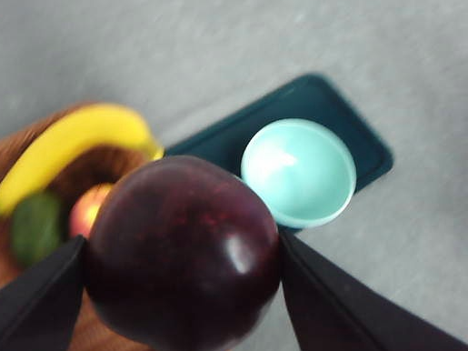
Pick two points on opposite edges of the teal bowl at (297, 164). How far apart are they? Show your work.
Physical size ≈ 12.2 cm
Edges: (265, 126), (336, 215)
Size in the image = sqrt((336 - 265)^2 + (215 - 126)^2) = 114 px
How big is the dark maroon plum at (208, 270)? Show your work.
Physical size ≈ 5.1 cm
Edges: (98, 215), (270, 301)
Size in the image = sqrt((270 - 98)^2 + (301 - 215)^2) = 192 px
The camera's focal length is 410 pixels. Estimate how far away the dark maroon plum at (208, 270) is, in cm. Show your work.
Distance = focal length * physical size / size in the image = 410 * 5.1 / 192 = 10.9 cm
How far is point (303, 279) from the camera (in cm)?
10.0
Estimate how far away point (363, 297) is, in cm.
8.4
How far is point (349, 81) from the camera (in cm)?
56.6
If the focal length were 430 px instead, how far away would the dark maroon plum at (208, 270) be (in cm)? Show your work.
Distance = focal length * physical size / size in the image = 430 * 5.1 / 192 = 11.4 cm
